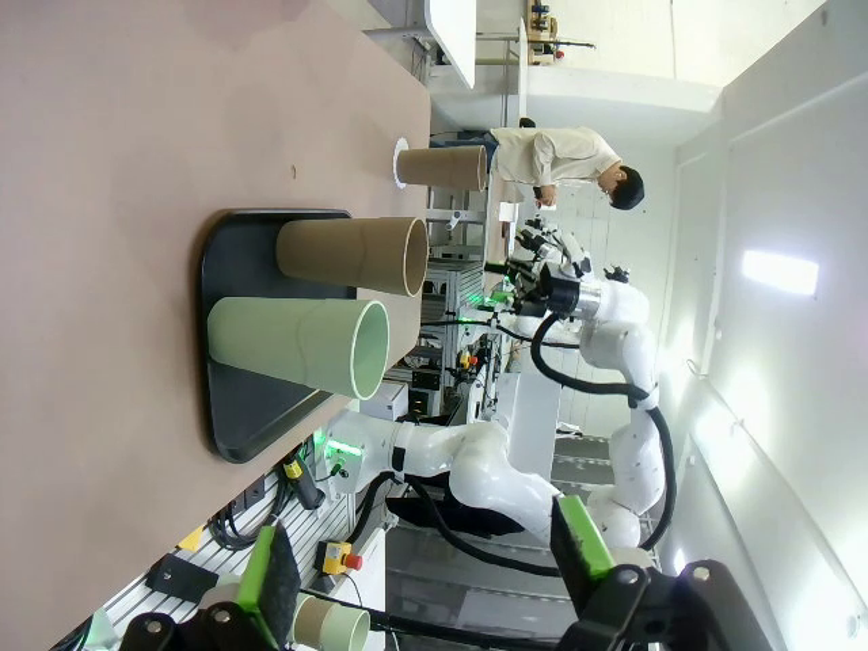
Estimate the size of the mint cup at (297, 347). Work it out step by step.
Physical size ≈ 16.7 cm
Edges: (210, 345), (387, 350)
Apparent size = √((387 - 210)² + (350 - 345)²) = 177 px
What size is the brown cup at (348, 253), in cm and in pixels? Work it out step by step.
Physical size ≈ 16.7 cm
Edges: (276, 251), (425, 257)
Apparent size = √((425 - 276)² + (257 - 251)²) = 149 px
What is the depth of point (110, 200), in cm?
29.9
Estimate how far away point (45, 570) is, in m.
0.253
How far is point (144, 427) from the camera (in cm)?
36.5
